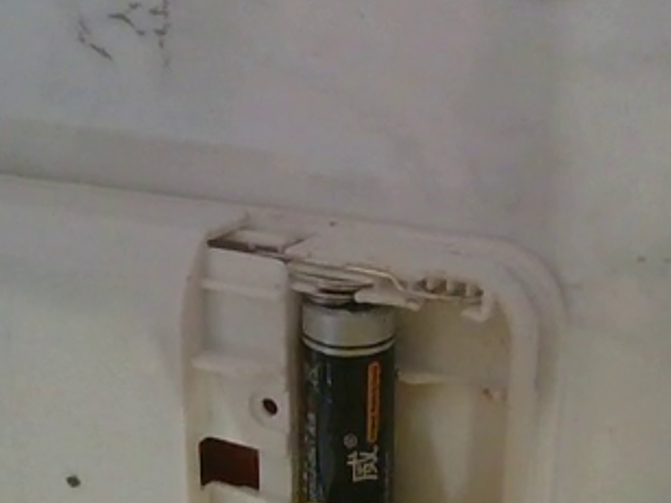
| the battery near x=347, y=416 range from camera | 9 cm |
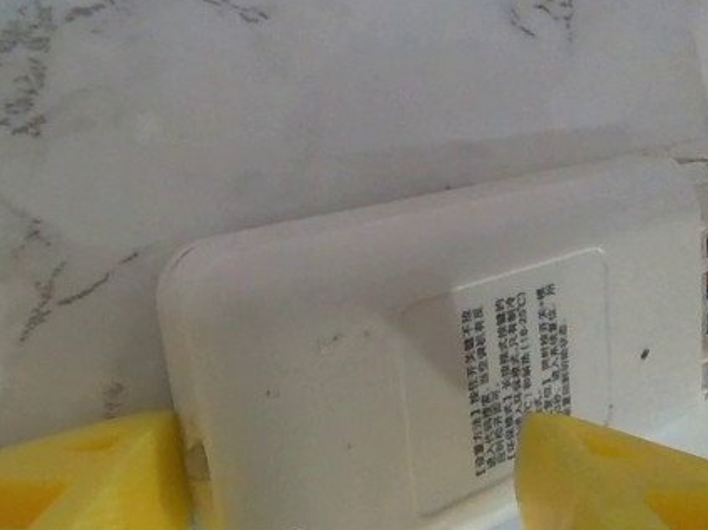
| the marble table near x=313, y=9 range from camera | 10 cm |
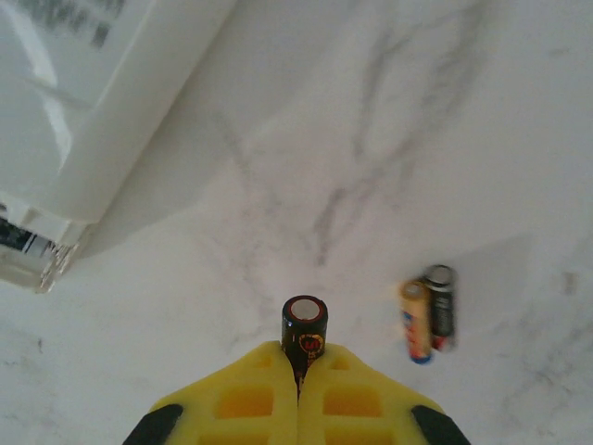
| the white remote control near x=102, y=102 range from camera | 7 cm |
